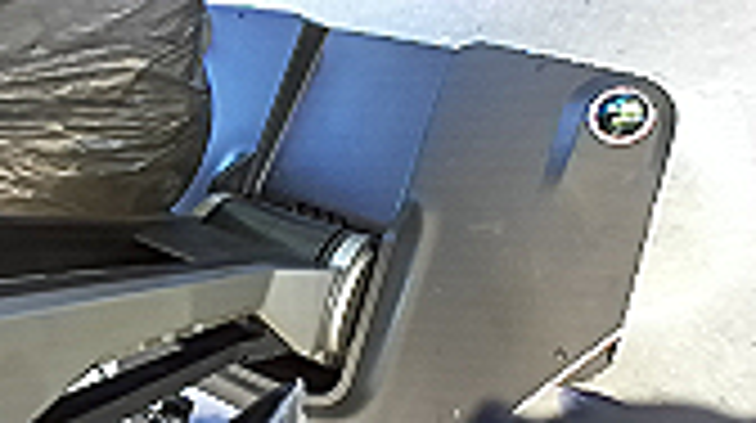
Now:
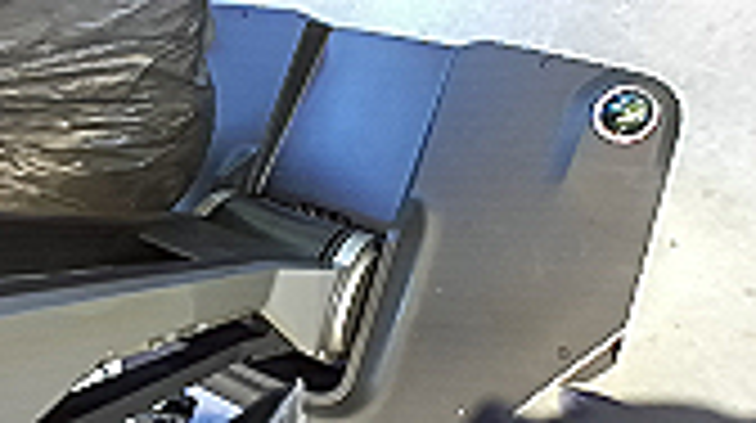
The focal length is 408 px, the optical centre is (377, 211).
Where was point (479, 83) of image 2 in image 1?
[475, 82]
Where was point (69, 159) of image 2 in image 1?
[65, 163]
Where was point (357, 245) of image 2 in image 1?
[353, 247]
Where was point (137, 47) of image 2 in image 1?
[130, 51]
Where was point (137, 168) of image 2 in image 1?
[132, 172]
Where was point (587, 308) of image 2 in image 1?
[582, 308]
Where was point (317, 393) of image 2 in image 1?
[315, 394]
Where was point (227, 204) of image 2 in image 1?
[225, 205]
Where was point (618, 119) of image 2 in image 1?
[614, 119]
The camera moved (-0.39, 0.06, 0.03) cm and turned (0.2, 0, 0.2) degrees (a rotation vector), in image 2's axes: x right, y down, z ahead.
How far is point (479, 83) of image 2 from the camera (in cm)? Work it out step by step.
In image 1: (475, 82)
Lens distortion: small
With the camera's turn undone = (475, 82) rotated by (-0.2, 0, -0.2) degrees = (474, 83)
Parallax in x = 474 - 479 = -5 px, too small to triangulate
Depth by eye ≈ 43.0 cm
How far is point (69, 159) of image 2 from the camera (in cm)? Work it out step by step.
In image 1: (65, 163)
Lens distortion: small
With the camera's turn undone = (65, 163) rotated by (-0.2, 0, -0.2) degrees = (65, 166)
Parallax in y = 166 - 159 = 7 px, too small to triangulate
Depth by eye ≈ 26.3 cm
